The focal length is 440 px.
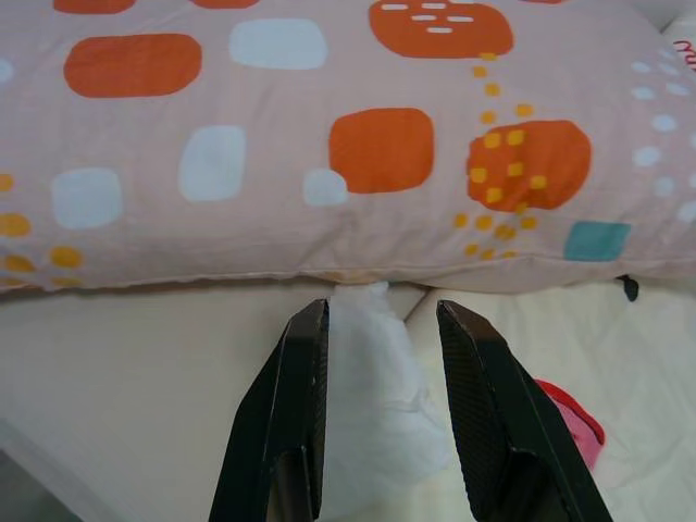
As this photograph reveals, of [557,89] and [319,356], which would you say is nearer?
[319,356]

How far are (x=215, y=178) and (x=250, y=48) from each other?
84 mm

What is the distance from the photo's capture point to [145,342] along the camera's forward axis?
1.020 ft

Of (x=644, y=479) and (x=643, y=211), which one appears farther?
(x=644, y=479)

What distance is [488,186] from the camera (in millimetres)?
249

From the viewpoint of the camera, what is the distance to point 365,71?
0.826ft

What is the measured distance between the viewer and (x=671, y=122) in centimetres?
25.4

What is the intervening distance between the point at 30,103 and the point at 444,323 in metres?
0.259

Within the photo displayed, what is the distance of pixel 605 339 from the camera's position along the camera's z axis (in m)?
0.332

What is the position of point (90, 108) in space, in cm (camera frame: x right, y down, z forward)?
(-14.3, -8.3, 23.7)

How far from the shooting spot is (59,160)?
0.231m

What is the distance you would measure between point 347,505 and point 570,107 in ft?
0.871

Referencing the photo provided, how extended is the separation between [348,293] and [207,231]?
107 mm

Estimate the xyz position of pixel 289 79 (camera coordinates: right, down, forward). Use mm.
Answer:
(-34, -101, 245)

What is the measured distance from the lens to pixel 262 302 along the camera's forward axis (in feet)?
1.091

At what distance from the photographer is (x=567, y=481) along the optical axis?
0.203 feet

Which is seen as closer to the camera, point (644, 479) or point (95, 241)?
point (95, 241)
